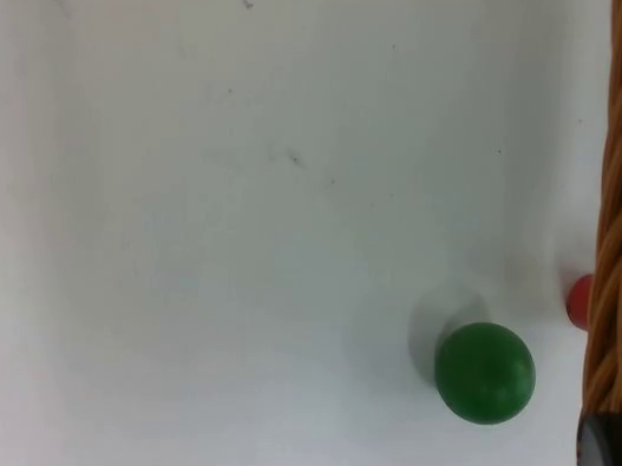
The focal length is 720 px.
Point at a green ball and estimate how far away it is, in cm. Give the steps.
Pixel: (484, 373)
Opposite edges: (462, 327), (507, 419)
Apparent size = √((507 − 462)² + (419 − 327)²) = 102 px
Physical size ≈ 4.3 cm
Distance = focal length × physical size ÷ apparent size = 720 × 4.3 ÷ 102 = 30.4 cm
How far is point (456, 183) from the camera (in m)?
0.321
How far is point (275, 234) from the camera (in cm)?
28.9
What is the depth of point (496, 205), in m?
0.331
